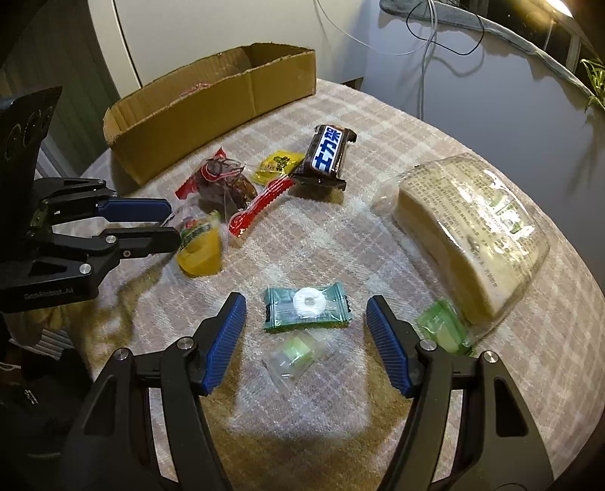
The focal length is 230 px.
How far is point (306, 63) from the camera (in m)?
0.220
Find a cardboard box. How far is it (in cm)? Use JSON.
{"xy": [207, 98], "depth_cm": 17.5}
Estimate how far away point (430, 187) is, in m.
0.131
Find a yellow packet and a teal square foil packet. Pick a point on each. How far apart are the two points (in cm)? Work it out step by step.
Yellow packet: at (282, 162), depth ≈ 17.8 cm
Teal square foil packet: at (318, 306), depth ≈ 12.3 cm
Gap across the image ≈ 10.0 cm
Depth gap = 17.8 - 12.3 = 5.5 cm
Distance = sqrt(gap across the image^2 + depth gap^2) = sqrt(10.0^2 + 5.5^2) = 11.4 cm
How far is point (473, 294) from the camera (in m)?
0.103
